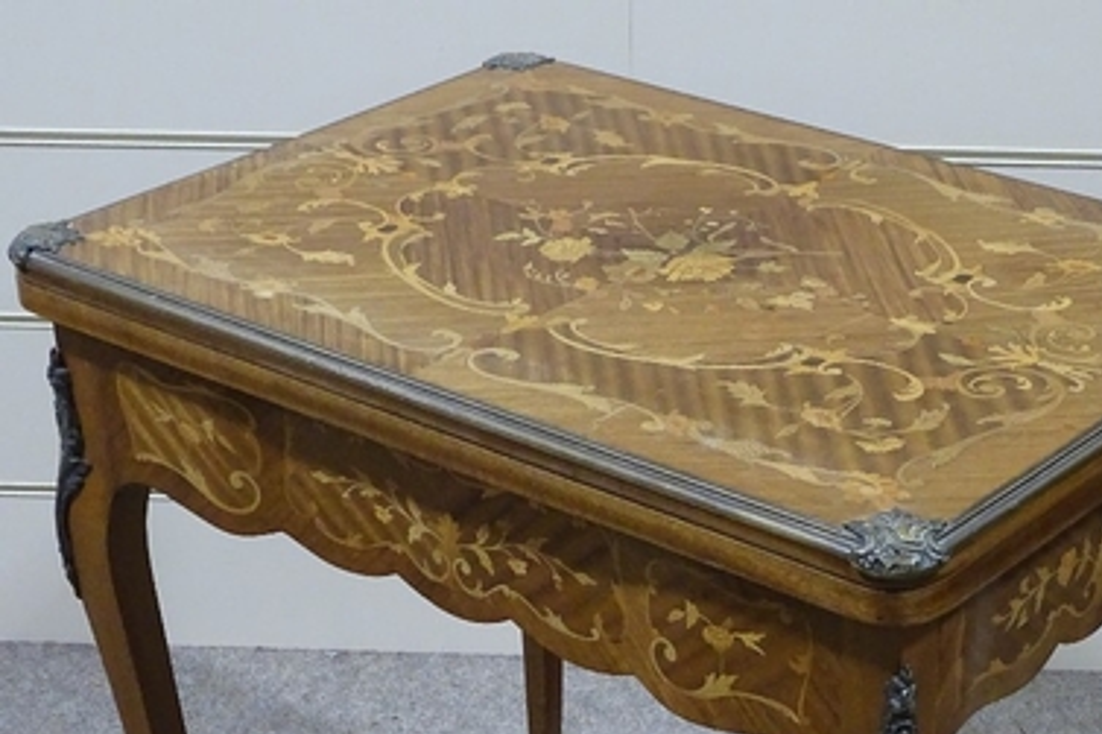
Can you tell how far the fold over table top at x=691, y=302 is from the camera (meters)?
About 2.30 m.
